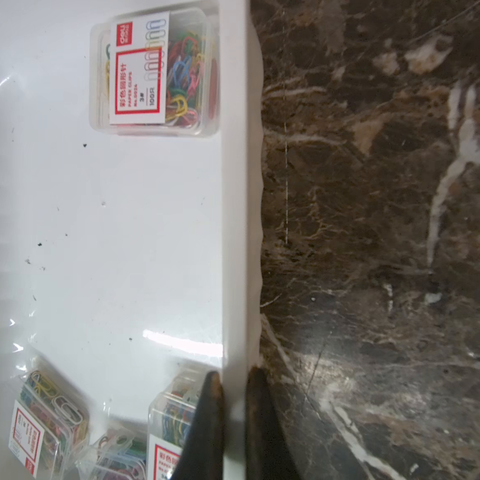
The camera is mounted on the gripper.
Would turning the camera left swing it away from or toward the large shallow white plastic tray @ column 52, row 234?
Toward
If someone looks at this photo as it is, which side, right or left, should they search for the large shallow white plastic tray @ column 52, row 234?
Left
